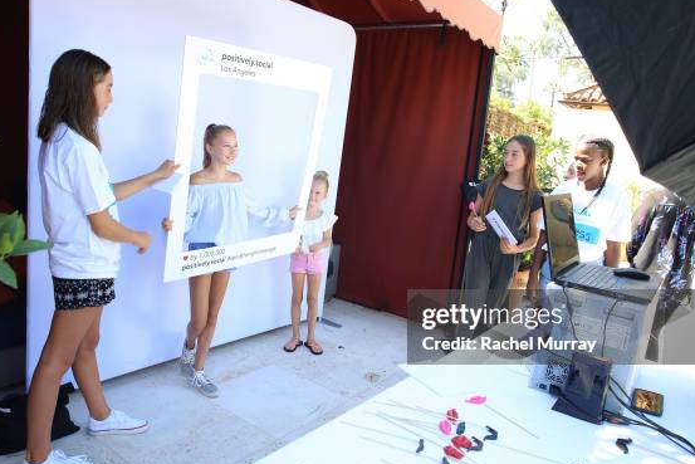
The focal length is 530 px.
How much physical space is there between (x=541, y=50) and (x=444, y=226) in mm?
25680

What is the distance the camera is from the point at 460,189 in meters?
4.48

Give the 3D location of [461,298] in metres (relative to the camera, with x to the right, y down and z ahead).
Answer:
(0.87, 0.51, 4.05)

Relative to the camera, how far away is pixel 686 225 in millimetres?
3298

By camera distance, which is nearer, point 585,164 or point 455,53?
point 585,164

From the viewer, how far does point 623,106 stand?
900 millimetres

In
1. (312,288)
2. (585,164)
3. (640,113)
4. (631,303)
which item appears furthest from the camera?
(312,288)

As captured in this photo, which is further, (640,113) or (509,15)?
(509,15)

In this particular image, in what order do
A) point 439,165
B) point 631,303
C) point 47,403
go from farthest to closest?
point 439,165 → point 47,403 → point 631,303

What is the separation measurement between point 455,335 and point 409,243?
0.95 meters

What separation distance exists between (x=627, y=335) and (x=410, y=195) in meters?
3.41

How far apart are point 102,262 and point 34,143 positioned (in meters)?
0.74

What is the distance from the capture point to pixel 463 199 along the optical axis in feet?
14.7

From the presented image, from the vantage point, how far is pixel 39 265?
248cm

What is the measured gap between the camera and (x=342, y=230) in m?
5.24

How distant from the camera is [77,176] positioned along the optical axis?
189 centimetres

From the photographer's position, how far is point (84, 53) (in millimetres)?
1938

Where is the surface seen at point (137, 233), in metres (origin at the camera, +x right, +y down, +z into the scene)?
(-0.85, 0.01, 2.15)

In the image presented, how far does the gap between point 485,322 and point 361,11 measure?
2936 mm

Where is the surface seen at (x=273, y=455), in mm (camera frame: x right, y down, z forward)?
(-151, 455, 1072)

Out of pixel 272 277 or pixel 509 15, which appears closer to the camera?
pixel 272 277

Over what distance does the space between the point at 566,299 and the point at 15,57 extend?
174 inches

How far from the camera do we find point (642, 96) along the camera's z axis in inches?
33.9
